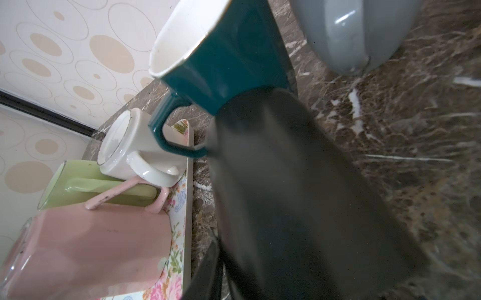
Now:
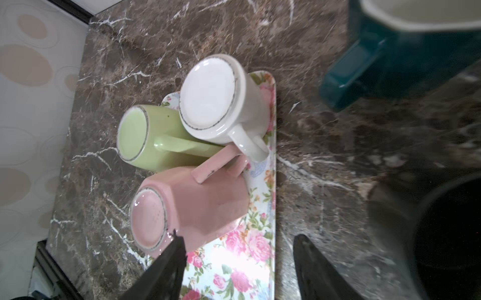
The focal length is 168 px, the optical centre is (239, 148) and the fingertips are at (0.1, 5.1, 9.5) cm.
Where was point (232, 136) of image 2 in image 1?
[130, 164]
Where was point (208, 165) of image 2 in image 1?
[104, 193]
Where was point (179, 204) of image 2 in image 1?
[45, 226]
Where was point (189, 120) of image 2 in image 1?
[100, 160]
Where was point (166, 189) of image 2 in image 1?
[41, 215]
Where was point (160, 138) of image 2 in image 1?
[72, 181]
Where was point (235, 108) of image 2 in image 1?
[129, 137]
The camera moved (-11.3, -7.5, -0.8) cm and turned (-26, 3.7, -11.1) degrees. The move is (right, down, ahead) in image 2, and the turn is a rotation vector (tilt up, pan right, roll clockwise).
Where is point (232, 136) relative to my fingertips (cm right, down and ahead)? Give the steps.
In image 1: (130, 164)
Lens distortion: small
Without the rotation = (130, 164) rotated by (26, -3.7, 11.1) degrees = (109, 57)
Parallax in x = 109 − 232 = -123 px
Pixels from centre = 109 − 239 = -130 px
Depth = (focal length × move right − pixels from centre × move ahead) / parallax = (168 × (-11.3) − (-130) × (-0.8)) / (-123) = (-1898.4 − 104) / (-123) = -2002.4 / (-123) = 16.3 cm
Right of the camera = (x − centre x) × depth / focal length = (232 − 239) × 16.3 / 168 = -0.7 cm
Down from the camera = (y − centre y) × depth / focal length = (136 − 148) × 16.3 / 168 = -1.2 cm
Offset = (right, down, depth) − fingertips = (-0.7, -1.2, 16.3) − (0.1, 5.1, 9.5) = (-0.8, -6.3, 6.8) cm
Between the fingers? no
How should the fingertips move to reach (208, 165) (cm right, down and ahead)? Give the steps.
In image 1: (104, 193)
Lens distortion: small
Without the rotation = (104, 193) rotated by (26, -3.7, 11.1) degrees = (83, 86)
Parallax in x = 83 − 208 = -125 px
Pixels from centre = 83 − 239 = -156 px
Depth = (focal length × move right − pixels from centre × move ahead) / parallax = (168 × (-11.3) − (-156) × (-0.8)) / (-125) = (-1898.4 − 124.8) / (-125) = -2023.2 / (-125) = 16.2 cm
Right of the camera = (x − centre x) × depth / focal length = (208 − 239) × 16.2 / 168 = -3.0 cm
Down from the camera = (y − centre y) × depth / focal length = (165 − 148) × 16.2 / 168 = 1.6 cm
Offset = (right, down, depth) − fingertips = (-3.0, 1.6, 16.2) − (0.1, 5.1, 9.5) = (-3.1, -3.5, 6.7) cm
Between the fingers? no
